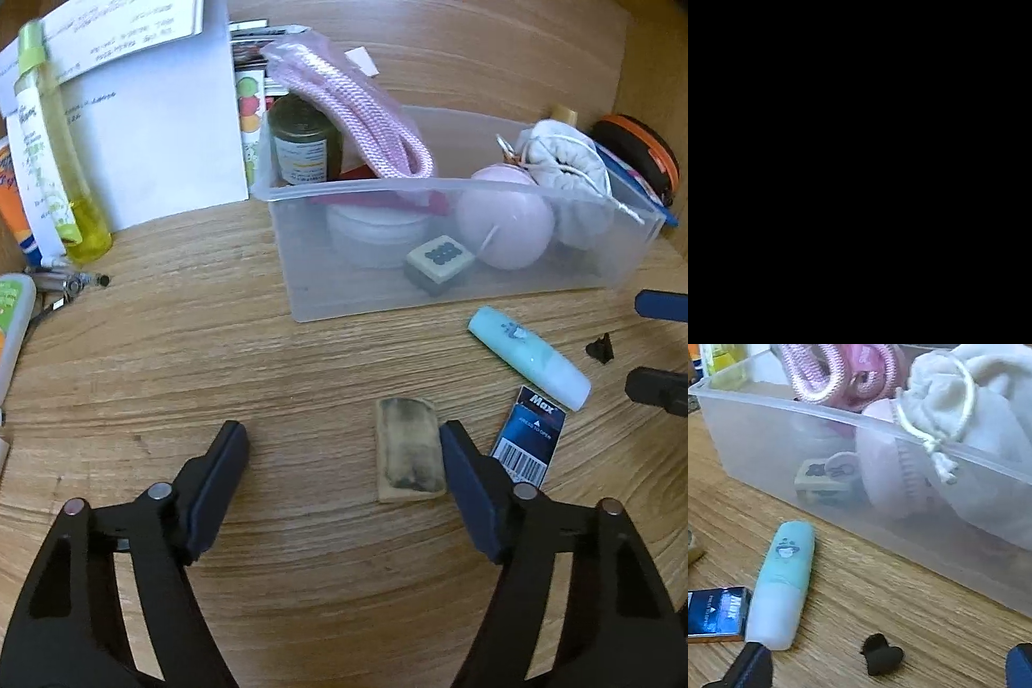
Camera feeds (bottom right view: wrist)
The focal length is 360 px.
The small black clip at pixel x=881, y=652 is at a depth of 14 centimeters.
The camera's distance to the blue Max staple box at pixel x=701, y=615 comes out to 15 centimeters.
